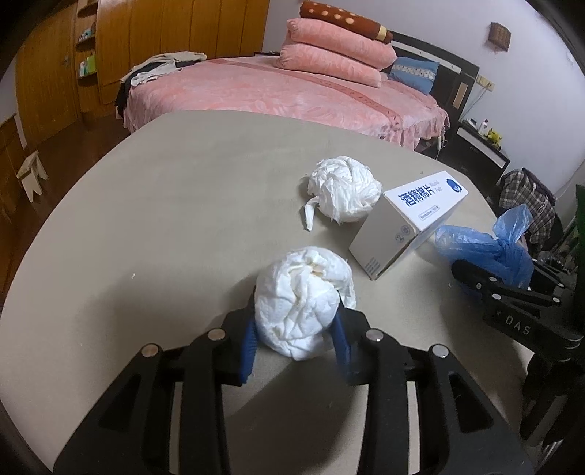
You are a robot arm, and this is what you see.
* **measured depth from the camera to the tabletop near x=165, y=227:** 14.6 cm.
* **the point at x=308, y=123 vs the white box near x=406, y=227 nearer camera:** The white box near x=406, y=227.
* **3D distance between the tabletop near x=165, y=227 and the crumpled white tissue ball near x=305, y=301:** 12.0 cm.
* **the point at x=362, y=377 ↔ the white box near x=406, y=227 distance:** 7.8 cm.
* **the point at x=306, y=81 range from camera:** 76.4 cm.
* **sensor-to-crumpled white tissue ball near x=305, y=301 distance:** 9.0 cm.
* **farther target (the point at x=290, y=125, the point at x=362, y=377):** The point at x=290, y=125.
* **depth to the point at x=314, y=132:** 28.1 cm.
